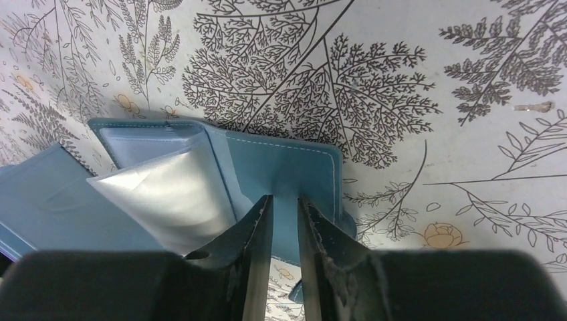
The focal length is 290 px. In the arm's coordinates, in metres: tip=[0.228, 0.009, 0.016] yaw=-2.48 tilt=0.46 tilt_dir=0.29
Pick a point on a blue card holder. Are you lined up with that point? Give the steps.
Blue card holder: at (288, 168)
Going straight down, the gripper lands at: (290, 190)
Error right in the picture: about -0.001 m
Error up in the picture: about 0.015 m
Picture right, in the arm's axes = (cos(yaw), sin(yaw)) = (cos(-2.48), sin(-2.48)) = (-0.789, -0.614)
Picture up, in the arm's axes = (-sin(yaw), cos(yaw)) = (0.614, -0.789)
Move = error right * picture right + error up * picture up = -0.001 * (-0.789, -0.614) + 0.015 * (0.614, -0.789) = (0.010, -0.011) m
New position = tip + move = (0.228, 0.009) + (0.010, -0.011) = (0.238, -0.002) m
Length of the move = sqrt(0.010^2 + (-0.011)^2) = 0.015 m
Lined up (within 0.02 m)? 0.015 < 0.02, so yes
